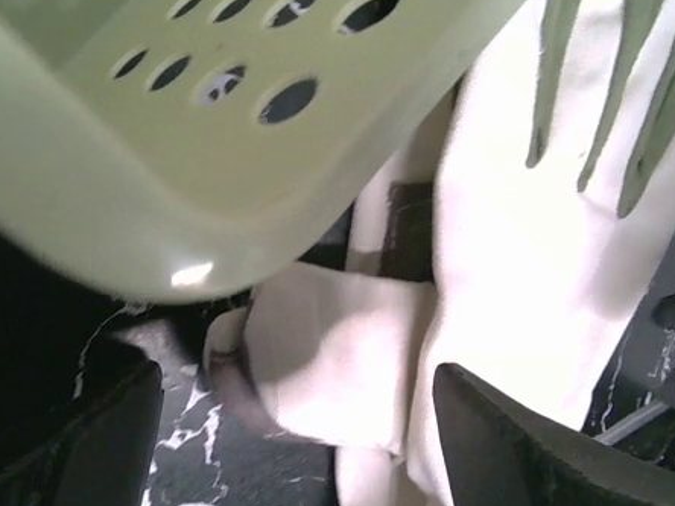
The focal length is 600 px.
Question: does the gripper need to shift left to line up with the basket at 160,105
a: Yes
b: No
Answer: a

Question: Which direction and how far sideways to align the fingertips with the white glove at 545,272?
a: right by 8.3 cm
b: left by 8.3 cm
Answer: a

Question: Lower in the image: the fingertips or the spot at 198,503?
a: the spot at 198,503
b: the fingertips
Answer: a

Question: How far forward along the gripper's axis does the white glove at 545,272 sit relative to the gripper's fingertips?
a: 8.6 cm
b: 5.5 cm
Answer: b

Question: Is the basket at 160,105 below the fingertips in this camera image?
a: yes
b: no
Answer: b

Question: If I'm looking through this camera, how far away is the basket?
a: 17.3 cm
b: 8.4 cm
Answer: b

